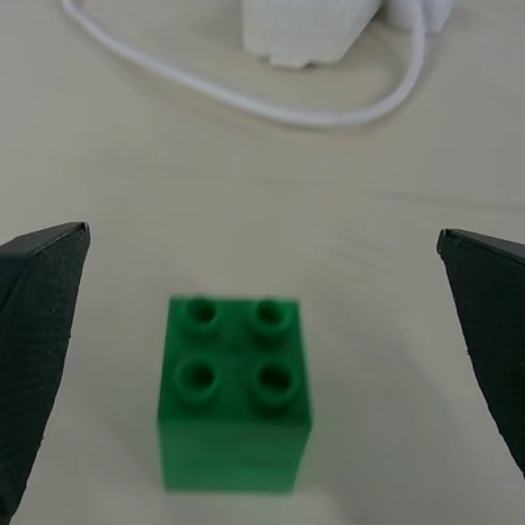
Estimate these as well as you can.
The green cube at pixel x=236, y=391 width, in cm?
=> Somewhere near 3.2 centimetres.
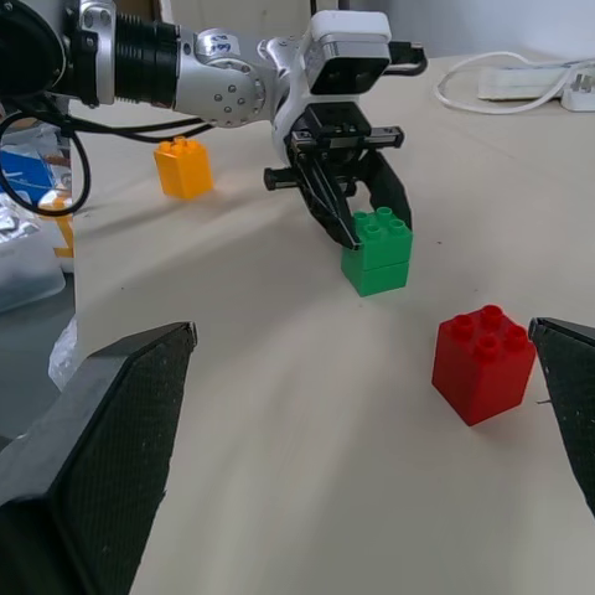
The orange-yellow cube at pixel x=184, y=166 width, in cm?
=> Somewhere near 4.5 centimetres.
